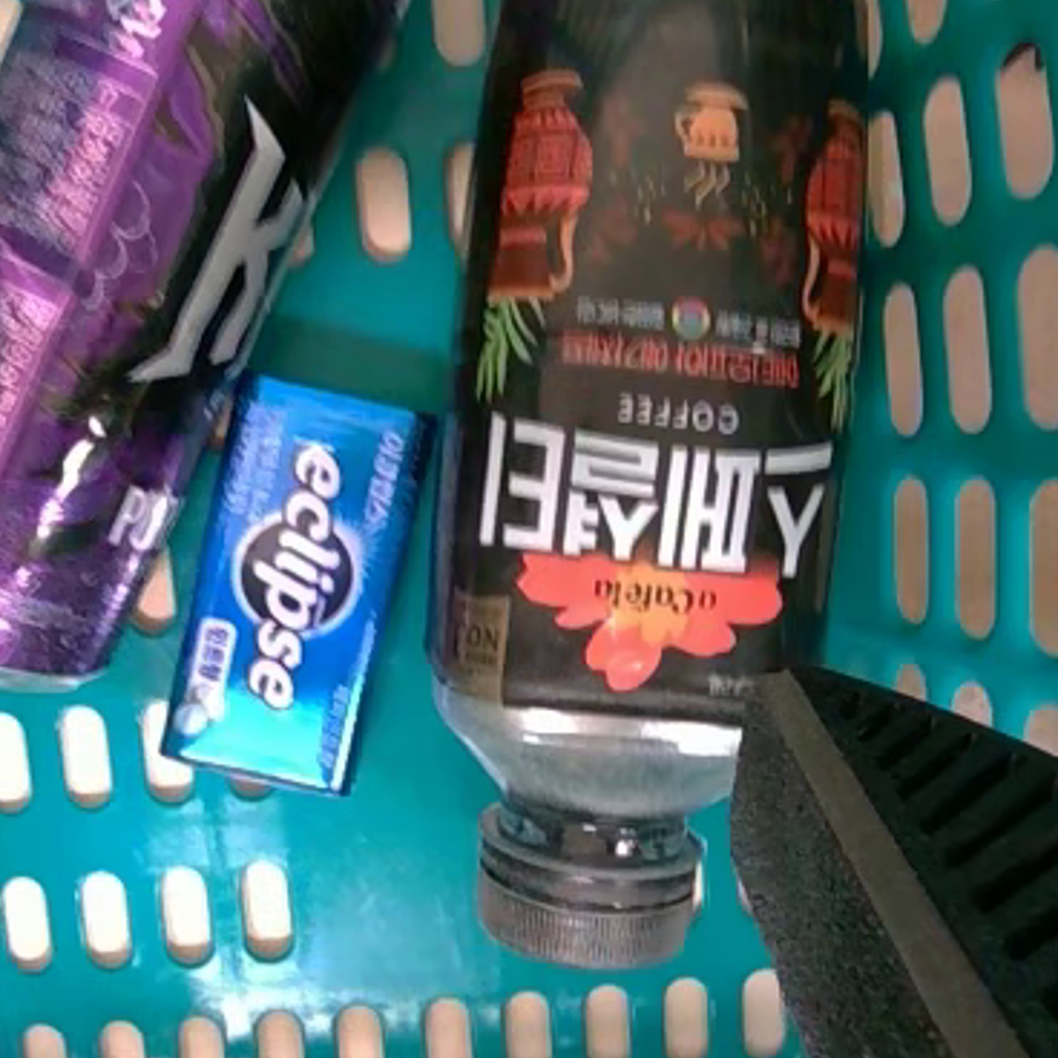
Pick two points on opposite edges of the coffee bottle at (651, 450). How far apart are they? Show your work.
Real span: about 6.2 cm
Edges: (442, 429), (834, 470)
Span in the image = sqrt((834 - 442)^2 + (470 - 429)^2) = 394 px
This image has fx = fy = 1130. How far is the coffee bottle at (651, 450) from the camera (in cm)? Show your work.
Distance = focal length * real span / span in the image = 1130 * 6.2 / 394 = 17.8 cm
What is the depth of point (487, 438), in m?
0.175
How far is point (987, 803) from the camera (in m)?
0.091
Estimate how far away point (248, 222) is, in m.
0.181
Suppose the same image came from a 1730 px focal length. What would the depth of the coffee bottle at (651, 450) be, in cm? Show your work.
Distance = focal length * real span / span in the image = 1730 * 6.2 / 394 = 27.2 cm
